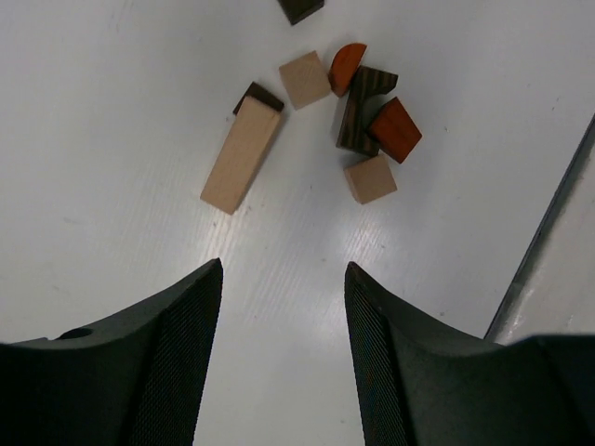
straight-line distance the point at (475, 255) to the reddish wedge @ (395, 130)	5.3in
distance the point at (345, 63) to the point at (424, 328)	8.9in
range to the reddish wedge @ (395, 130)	10.7in
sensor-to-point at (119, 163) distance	11.9in
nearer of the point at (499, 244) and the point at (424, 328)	The point at (424, 328)
